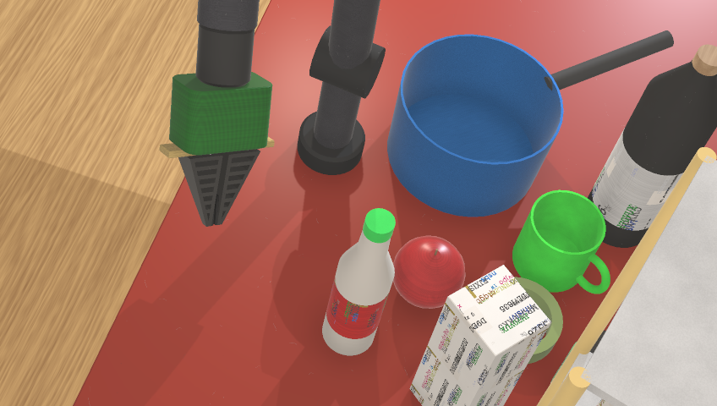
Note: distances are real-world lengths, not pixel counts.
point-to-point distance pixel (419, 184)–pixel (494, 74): 0.19 m
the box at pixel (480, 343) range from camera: 1.14 m
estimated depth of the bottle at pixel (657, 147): 1.32 m
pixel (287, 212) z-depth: 1.44 m
